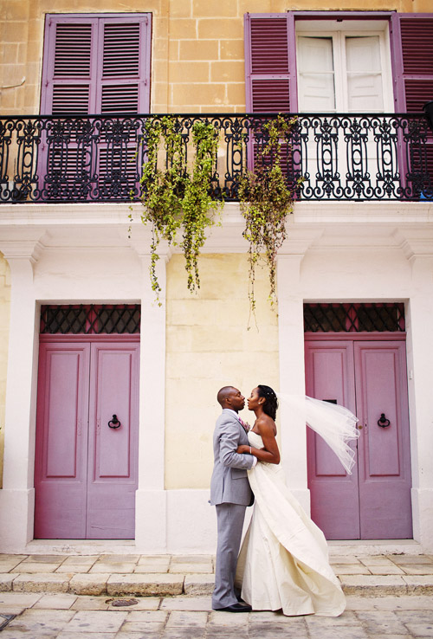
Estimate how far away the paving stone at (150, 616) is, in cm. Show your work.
Endpoints: (127, 616), (167, 616)
Actual size ≈ 33.9 cm
Size in pixels = 167 − 127 = 40 px
Focal length ≈ 550 px
Distance = focal length × actual size ÷ size in pixels = 550 × 33.9 ÷ 40 = 466.1 cm
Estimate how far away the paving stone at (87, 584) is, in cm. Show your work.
Endpoints: (69, 584), (106, 584)
Actual size ≈ 35.2 cm
Size in pixels = 106 − 69 = 37 px
Distance = focal length × actual size ÷ size in pixels = 550 × 35.2 ÷ 37 = 523.2 cm
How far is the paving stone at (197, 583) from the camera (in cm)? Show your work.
Endpoints: (183, 585), (214, 585)
Actual size ≈ 28.6 cm
Size in pixels = 214 − 183 = 31 px
Distance = focal length × actual size ÷ size in pixels = 550 × 28.6 ÷ 31 = 507.4 cm
